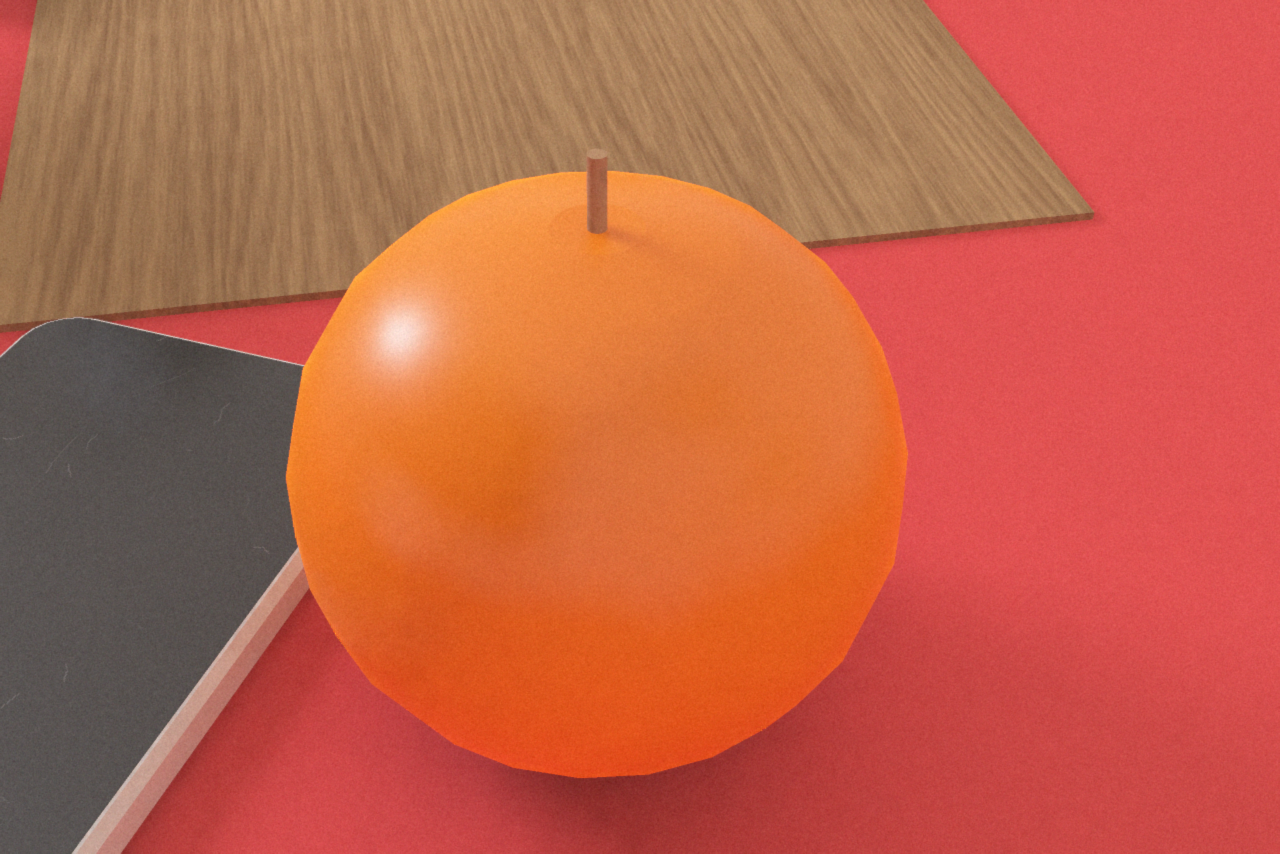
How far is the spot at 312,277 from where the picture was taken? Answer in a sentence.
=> The camera is separated from the spot at 312,277 by 12.8 inches.
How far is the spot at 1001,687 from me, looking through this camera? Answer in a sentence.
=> The camera sees the spot at 1001,687 at a depth of 9.6 inches.
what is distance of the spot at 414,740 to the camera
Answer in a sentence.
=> Along the camera's viewing axis, the spot at 414,740 is 9.2 inches out.
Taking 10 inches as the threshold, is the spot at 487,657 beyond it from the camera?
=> No
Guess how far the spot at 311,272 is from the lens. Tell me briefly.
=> The spot at 311,272 sits 12.8 inches from the camera.
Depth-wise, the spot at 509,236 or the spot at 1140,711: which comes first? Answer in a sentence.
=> Between the spot at 1140,711 and the spot at 509,236, the nearer to the camera turns out to be the spot at 509,236.
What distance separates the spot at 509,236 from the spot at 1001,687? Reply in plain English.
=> Straight-line distance, the spot at 509,236 to the spot at 1001,687: 4.0 inches.
